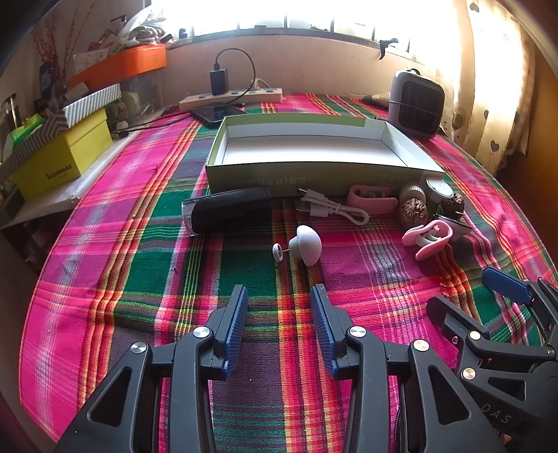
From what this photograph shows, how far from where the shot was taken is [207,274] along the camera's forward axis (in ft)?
0.449

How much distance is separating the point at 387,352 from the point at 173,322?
0.377ft

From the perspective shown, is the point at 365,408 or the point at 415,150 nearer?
the point at 365,408

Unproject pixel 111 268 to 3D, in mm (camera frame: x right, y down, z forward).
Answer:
(-136, 26, 135)

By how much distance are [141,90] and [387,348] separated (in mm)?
661

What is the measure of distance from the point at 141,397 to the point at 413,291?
0.527ft

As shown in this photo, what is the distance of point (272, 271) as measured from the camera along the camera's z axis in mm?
139

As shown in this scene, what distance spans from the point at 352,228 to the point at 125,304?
0.594 ft

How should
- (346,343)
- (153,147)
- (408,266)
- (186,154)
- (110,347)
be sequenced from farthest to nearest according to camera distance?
(153,147), (186,154), (408,266), (110,347), (346,343)

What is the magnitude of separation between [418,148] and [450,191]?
8.2 centimetres

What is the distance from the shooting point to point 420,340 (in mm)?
64

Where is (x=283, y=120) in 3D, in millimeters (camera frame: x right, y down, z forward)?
(7, -159, 261)

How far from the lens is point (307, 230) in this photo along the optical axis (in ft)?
0.432

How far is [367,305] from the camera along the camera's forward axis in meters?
0.122

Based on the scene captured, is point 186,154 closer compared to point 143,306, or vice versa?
point 143,306

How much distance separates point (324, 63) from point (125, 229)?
66.5 cm

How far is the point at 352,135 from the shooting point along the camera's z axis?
0.288m

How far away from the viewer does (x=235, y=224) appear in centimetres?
15.3

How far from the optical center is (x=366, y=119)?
0.271 metres

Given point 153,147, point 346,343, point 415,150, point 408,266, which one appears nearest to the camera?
point 346,343

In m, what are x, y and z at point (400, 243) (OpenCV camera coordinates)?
(0.099, 0.005, 0.154)

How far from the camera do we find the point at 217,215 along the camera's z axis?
0.476 ft

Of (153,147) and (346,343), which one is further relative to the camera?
(153,147)
